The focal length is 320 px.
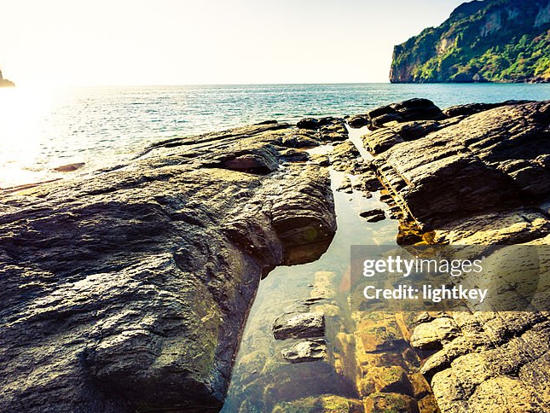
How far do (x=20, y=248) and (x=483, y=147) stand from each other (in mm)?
15153

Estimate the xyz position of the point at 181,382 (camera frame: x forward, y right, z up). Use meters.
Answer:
(5.46, -1.54, -2.83)

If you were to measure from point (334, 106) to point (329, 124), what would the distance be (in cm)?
3290

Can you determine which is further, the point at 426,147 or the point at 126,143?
the point at 126,143

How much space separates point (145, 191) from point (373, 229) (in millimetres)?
8294

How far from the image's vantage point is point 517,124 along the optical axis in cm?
1308

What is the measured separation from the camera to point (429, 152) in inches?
563

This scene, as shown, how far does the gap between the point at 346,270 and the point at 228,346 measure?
14.7 feet

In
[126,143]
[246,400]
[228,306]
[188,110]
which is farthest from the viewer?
[188,110]

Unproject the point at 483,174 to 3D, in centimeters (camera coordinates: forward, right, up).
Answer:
(1161, 738, 120)

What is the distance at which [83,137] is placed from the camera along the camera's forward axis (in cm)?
3425

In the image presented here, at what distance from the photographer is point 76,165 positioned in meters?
19.7

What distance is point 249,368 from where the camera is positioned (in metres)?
6.90

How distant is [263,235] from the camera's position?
10.5 m

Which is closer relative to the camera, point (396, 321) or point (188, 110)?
point (396, 321)

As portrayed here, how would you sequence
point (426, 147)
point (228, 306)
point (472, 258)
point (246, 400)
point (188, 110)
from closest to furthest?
point (246, 400) → point (228, 306) → point (472, 258) → point (426, 147) → point (188, 110)

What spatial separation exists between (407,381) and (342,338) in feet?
4.98

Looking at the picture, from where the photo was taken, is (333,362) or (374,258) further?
(374,258)

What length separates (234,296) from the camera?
26.4 ft

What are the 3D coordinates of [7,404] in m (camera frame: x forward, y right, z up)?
(4.83, -3.91, -2.85)

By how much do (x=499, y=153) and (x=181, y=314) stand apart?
12.4 meters

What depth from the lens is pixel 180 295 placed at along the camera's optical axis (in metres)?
6.59

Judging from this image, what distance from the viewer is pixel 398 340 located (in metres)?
7.34
